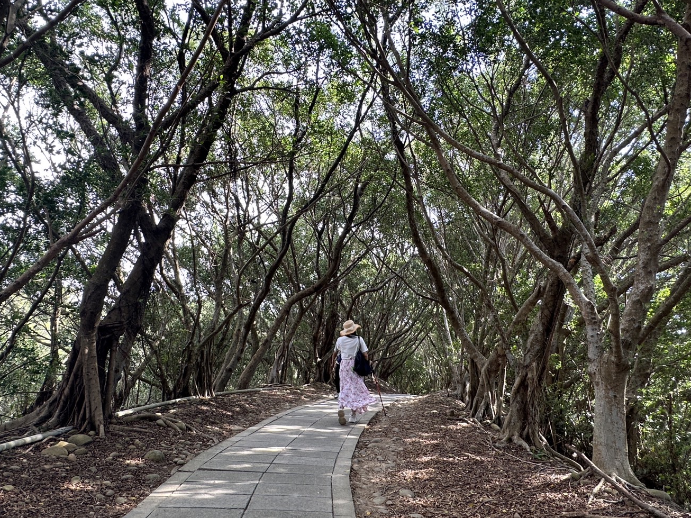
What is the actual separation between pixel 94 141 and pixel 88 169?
1.40 ft

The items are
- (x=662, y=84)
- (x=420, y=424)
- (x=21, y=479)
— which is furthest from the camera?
(x=420, y=424)

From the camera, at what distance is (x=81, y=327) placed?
538cm

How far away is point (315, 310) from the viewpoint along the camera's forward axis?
55.0ft

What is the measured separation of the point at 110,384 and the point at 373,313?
53.9 ft

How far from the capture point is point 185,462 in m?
4.82

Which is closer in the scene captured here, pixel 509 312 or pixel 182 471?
pixel 182 471

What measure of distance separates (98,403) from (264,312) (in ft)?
43.6

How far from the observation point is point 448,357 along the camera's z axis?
49.7ft

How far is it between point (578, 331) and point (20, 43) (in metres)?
8.07

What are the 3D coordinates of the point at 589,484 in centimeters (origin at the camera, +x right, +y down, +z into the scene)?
(212, 196, 406)

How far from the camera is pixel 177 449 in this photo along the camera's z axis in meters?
5.22

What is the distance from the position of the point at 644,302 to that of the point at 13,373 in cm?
942

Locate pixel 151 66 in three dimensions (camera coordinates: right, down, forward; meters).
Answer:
(-2.65, -2.62, 6.25)

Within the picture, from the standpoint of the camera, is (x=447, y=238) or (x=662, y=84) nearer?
(x=662, y=84)

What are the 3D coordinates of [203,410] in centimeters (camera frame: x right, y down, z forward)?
(-230, 244, 748)

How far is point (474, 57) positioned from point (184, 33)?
3.97 metres

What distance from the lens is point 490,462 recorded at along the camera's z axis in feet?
17.2

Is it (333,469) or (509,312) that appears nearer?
(333,469)

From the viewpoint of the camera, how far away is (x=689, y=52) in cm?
388

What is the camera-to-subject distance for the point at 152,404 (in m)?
6.84

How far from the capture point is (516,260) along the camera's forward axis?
9869mm

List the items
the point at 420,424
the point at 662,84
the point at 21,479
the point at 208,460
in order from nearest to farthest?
the point at 21,479 < the point at 208,460 < the point at 662,84 < the point at 420,424
